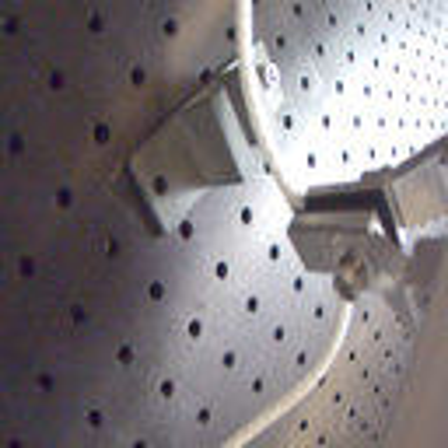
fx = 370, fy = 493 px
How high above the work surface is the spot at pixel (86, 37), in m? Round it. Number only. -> 0.00
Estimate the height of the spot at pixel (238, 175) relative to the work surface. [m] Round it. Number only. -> 0.03
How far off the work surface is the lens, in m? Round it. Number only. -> 0.14
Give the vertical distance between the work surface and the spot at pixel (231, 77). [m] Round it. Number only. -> 0.02
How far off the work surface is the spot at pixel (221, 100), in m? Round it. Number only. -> 0.03
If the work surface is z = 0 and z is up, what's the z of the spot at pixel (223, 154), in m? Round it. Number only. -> 0.02
